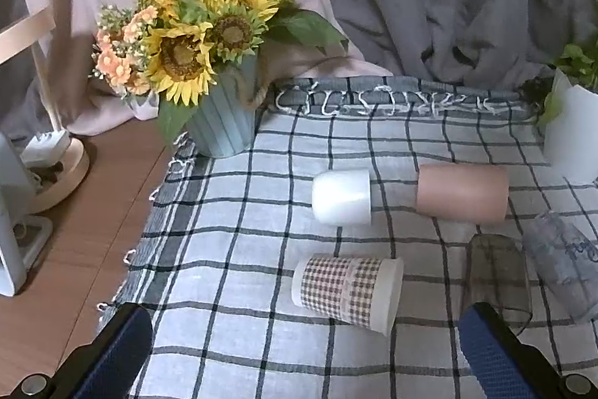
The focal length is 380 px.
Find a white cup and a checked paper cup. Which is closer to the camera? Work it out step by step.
White cup: at (341, 193), depth ≈ 40.7 cm
Checked paper cup: at (355, 290), depth ≈ 31.5 cm
Comparison: 31.5 < 40.7
Closer: checked paper cup
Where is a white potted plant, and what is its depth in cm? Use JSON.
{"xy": [590, 107], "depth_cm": 38.4}
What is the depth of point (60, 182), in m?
0.513
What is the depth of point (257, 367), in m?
0.325
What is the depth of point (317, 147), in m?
0.560
